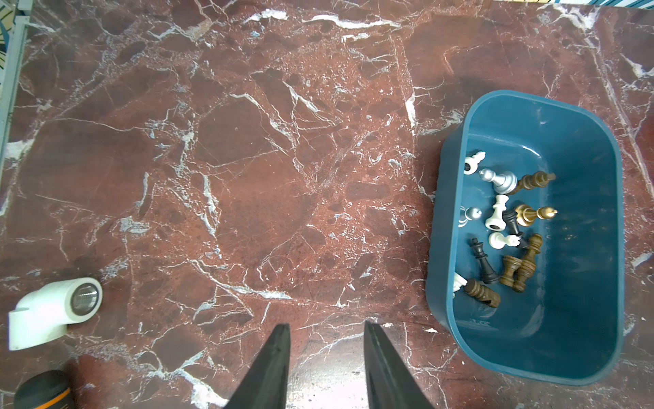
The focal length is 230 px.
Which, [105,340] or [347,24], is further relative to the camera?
[347,24]

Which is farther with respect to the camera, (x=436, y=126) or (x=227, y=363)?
(x=436, y=126)

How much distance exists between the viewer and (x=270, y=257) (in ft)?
0.84

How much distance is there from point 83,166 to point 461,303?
44.7 cm

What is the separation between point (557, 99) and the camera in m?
0.31

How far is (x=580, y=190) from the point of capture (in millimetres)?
253

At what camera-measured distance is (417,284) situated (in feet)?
0.86

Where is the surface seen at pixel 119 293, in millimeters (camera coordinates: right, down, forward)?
(-216, 88, 239)

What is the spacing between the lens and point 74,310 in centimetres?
20.9

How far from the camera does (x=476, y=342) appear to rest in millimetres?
230

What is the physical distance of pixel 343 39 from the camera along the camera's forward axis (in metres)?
0.30

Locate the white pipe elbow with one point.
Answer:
[49, 315]

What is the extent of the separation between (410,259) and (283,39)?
11.79 inches

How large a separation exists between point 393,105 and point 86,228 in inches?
14.72

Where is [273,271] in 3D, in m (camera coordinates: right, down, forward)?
(-0.059, 0.071, 0.253)

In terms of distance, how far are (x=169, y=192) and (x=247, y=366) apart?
7.70 inches

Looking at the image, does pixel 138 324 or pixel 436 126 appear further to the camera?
pixel 436 126

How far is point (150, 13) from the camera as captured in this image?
0.28m
